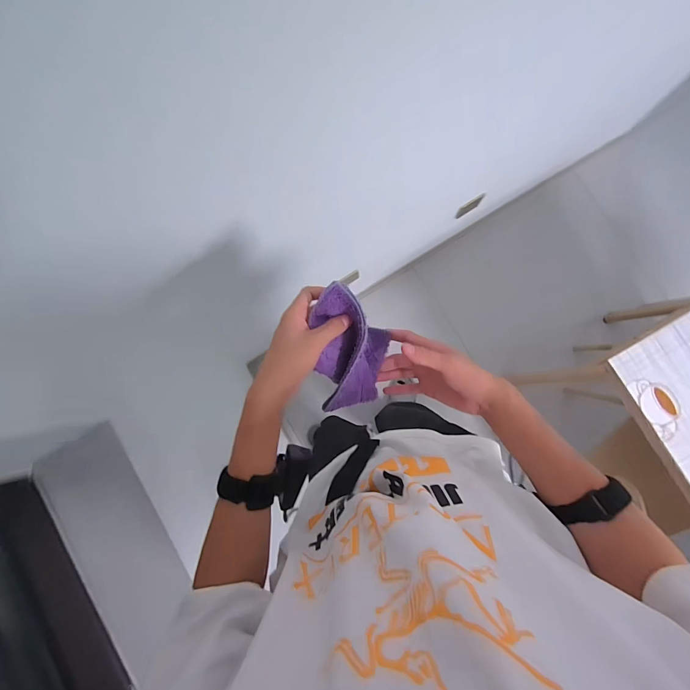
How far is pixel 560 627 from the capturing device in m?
0.190

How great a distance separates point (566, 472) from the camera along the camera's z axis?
36.2 cm

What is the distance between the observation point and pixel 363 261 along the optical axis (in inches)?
44.86

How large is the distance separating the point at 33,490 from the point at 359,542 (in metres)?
0.595

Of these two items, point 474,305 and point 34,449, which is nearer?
point 34,449

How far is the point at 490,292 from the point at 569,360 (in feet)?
1.367

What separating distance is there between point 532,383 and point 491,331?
270 millimetres

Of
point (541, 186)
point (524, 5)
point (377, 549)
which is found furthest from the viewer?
point (541, 186)

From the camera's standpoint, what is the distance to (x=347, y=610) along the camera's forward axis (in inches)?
9.28

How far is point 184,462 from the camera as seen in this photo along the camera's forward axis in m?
0.834

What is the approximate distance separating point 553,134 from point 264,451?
148.8cm

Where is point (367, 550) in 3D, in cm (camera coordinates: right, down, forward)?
(1.8, 16.4, 27.6)

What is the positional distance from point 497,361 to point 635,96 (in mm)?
1010

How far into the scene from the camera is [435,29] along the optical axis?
95.2 cm

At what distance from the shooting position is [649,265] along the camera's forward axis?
134.3 centimetres

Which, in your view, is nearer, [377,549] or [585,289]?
[377,549]

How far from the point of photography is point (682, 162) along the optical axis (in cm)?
146.0

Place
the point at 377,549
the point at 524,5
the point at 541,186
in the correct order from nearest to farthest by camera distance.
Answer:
the point at 377,549
the point at 524,5
the point at 541,186

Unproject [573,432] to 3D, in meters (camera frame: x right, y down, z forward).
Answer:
(0.863, 0.332, 1.305)

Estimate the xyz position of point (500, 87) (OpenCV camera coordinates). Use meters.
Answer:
(0.503, -0.833, 1.116)

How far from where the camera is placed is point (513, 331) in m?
1.412

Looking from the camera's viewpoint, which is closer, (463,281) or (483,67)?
(483,67)

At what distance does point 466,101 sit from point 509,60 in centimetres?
16.7
